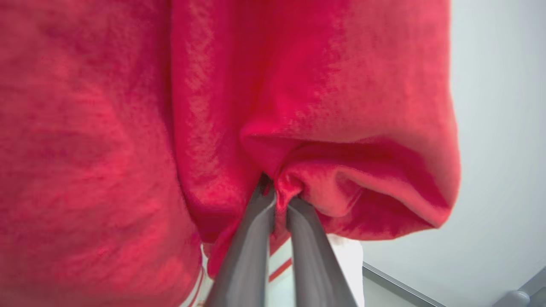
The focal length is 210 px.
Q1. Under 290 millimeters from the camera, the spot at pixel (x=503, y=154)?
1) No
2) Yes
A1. 1

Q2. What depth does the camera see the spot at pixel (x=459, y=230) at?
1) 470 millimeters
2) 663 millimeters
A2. 1

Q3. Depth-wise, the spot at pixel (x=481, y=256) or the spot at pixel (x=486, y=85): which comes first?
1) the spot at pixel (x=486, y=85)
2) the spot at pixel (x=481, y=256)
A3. 1

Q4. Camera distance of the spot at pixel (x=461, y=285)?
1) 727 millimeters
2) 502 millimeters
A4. 2

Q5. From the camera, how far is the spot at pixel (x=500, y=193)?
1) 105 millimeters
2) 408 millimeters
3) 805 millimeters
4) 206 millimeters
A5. 2

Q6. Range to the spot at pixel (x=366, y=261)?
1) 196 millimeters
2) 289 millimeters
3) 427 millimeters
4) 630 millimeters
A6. 4

